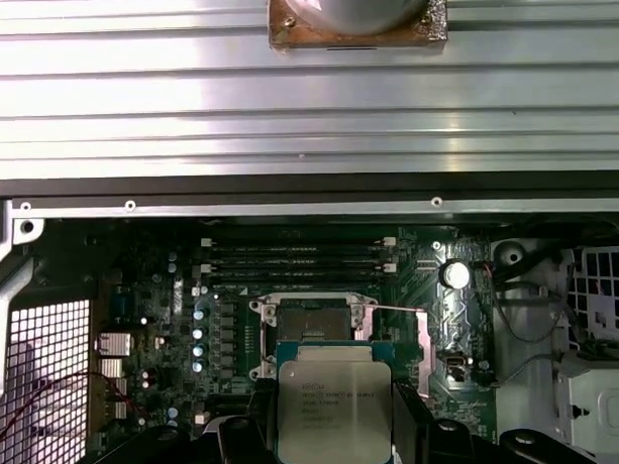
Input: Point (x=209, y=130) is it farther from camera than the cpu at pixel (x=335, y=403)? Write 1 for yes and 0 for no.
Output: 1
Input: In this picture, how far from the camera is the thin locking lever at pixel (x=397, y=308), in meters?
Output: 0.303
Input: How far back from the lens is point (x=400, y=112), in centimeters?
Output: 35.6
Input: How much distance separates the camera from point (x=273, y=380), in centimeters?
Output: 15.1
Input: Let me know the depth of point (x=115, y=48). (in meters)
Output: 0.371
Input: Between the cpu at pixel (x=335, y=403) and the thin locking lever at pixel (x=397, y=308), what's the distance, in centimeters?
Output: 16.4
